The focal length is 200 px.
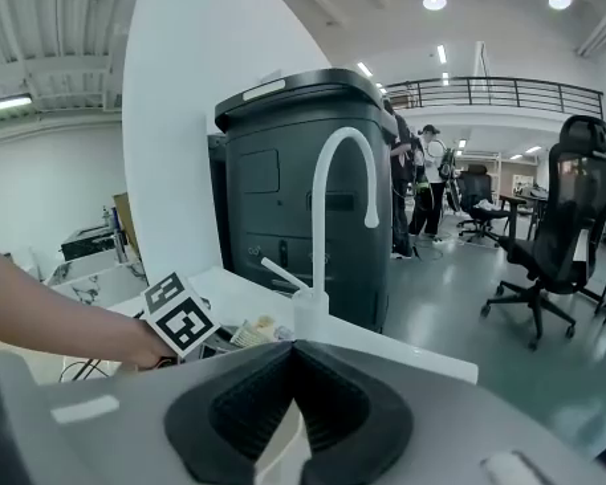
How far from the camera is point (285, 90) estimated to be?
0.395 m

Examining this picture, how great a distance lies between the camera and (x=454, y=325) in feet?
3.522

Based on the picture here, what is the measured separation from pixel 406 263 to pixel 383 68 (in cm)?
517.3

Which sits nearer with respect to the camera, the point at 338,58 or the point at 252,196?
the point at 252,196

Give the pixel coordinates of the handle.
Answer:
(276, 467)

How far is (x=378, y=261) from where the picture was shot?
546 millimetres

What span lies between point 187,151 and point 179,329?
527 millimetres

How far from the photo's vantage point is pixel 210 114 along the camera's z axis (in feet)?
1.746

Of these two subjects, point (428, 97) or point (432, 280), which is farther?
point (428, 97)

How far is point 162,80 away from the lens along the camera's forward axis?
40.2cm

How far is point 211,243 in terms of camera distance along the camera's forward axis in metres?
0.625

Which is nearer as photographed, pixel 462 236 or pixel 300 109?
pixel 300 109

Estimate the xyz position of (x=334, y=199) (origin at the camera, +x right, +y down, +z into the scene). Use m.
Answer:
(0.080, -0.109, 0.496)

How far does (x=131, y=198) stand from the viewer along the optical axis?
474 mm

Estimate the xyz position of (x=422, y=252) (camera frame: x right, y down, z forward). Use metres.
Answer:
(1.369, 0.113, 2.117)

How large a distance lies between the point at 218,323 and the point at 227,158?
57.1 cm

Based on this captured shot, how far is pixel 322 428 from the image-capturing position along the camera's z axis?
77 mm

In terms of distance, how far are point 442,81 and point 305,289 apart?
6.011 m
